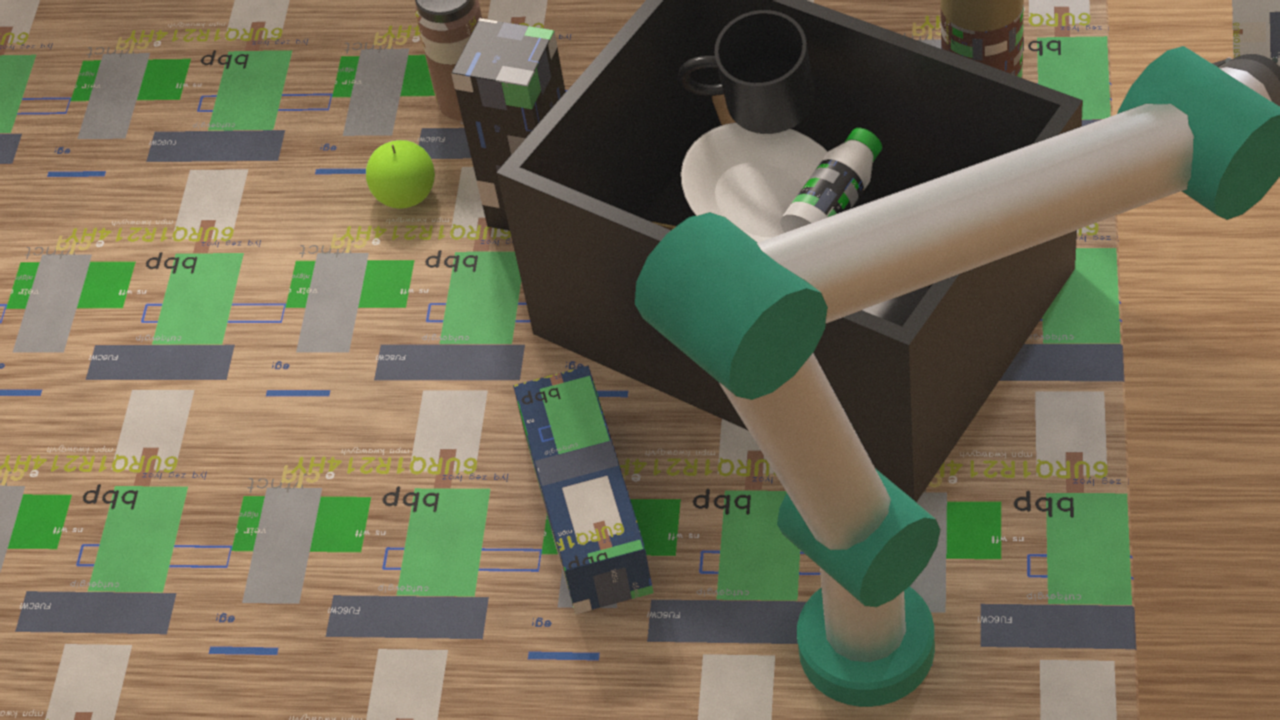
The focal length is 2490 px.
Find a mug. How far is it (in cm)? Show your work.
Pixel: (759, 72)
Endpoints: (720, 33), (800, 121)
Size in the image = sqrt((800 - 720)**2 + (121 - 33)**2) = 119 px
Real size ~ 10.5 cm
Depth = focal length * real size / size in the image = 2490 * 10.5 / 119 = 219.7 cm
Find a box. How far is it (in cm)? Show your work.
Pixel: (583, 490)
Endpoints: (543, 500), (623, 478)
Size in the image = sqrt((623 - 543)**2 + (500 - 478)**2) = 83 px
Real size ~ 7.0 cm
Depth = focal length * real size / size in the image = 2490 * 7.0 / 83 = 210.0 cm
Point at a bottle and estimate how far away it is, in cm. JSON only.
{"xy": [834, 181], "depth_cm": 213.5}
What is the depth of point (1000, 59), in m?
2.299
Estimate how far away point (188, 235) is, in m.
2.421
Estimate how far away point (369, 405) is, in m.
2.266
